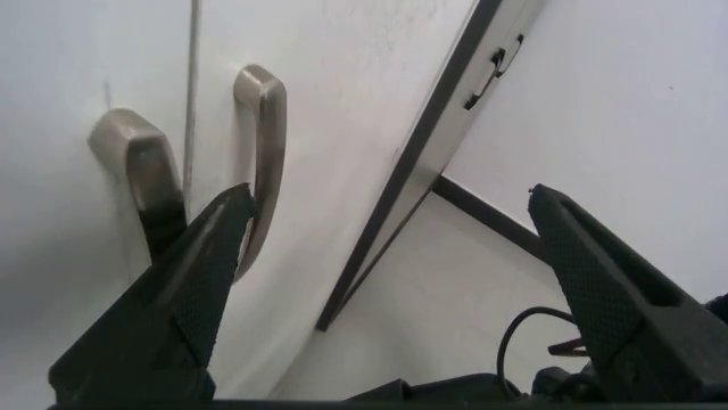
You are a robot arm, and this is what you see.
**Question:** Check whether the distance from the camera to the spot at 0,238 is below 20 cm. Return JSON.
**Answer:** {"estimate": true}

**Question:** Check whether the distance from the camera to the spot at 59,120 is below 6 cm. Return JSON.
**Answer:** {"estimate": false}

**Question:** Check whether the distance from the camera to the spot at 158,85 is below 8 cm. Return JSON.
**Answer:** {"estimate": false}

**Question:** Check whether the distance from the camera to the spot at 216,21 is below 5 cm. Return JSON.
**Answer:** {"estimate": false}

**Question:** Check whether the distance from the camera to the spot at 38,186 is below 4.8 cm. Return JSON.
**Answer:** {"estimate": false}

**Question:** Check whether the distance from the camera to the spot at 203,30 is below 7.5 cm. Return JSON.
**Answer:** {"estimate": false}

